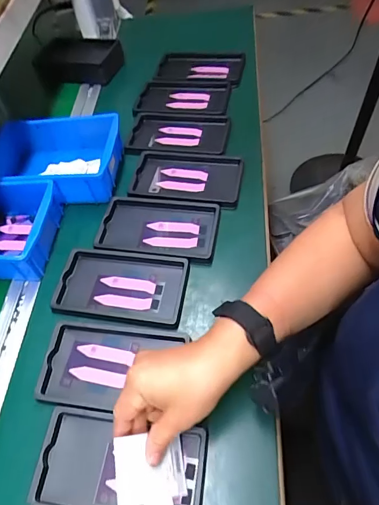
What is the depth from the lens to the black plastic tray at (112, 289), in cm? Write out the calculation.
Opposite edges: (60, 278), (184, 295)
True size across the line of sight ≈ 15.8 cm
Size in pixels = sqrt((184 - 60)^2 + (295 - 278)^2) = 125 px
Focal length ≈ 400 px
Depth = focal length * true size / size in pixels = 400 * 15.8 / 125 = 50.6 cm
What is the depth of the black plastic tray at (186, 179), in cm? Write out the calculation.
Opposite edges: (136, 171), (241, 184)
True size across the line of sight ≈ 15.9 cm
Size in pixels = sqrt((241 - 136)^2 + (184 - 171)^2) = 106 px
Depth = focal length * true size / size in pixels = 400 * 15.9 / 106 = 60.0 cm
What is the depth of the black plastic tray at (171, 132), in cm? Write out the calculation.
Opposite edges: (131, 133), (228, 135)
True size across the line of sight ≈ 16.2 cm
Size in pixels = sqrt((228 - 131)^2 + (135 - 133)^2) = 97 px
Depth = focal length * true size / size in pixels = 400 * 16.2 / 97 = 66.8 cm
